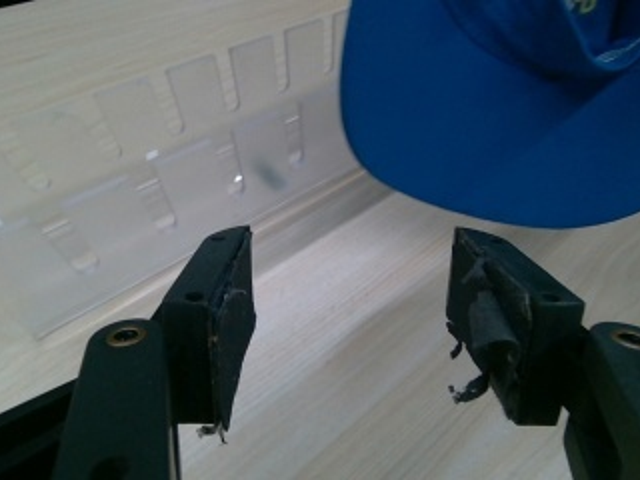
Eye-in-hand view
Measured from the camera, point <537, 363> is 74 millimeters away.
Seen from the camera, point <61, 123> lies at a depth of 206 millimeters.
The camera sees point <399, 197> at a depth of 269 millimeters.
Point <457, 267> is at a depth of 99 millimeters.
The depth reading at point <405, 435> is 180 millimeters.
